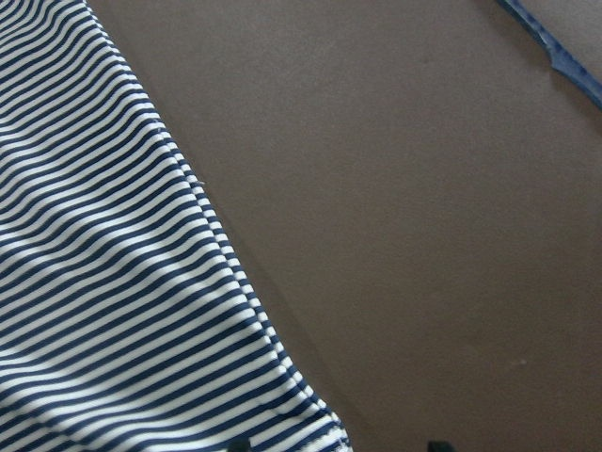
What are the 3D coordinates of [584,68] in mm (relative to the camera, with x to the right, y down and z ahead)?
(118, -65, 181)

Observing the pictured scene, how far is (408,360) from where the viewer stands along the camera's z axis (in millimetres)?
165

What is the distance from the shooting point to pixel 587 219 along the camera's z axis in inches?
6.56

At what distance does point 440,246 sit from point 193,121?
0.125 meters

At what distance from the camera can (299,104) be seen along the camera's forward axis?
197mm

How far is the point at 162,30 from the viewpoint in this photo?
0.720 ft

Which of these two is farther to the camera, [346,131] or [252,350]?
[346,131]

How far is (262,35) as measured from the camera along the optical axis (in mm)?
209

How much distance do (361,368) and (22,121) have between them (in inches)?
7.71

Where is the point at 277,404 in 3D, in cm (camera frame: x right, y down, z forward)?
(-0.9, 6.7, 16.2)

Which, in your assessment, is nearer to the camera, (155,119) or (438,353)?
(438,353)

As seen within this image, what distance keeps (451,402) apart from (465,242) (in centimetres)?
6.0

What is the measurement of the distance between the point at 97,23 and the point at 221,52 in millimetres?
64

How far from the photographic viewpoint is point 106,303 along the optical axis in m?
0.180

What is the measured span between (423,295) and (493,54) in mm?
109

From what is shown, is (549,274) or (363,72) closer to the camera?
(549,274)

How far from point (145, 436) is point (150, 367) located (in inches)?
0.97

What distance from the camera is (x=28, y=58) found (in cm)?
21.9

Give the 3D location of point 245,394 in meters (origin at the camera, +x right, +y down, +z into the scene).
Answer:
(-0.022, 0.064, 0.165)

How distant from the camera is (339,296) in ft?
0.572

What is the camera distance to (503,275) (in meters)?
0.167
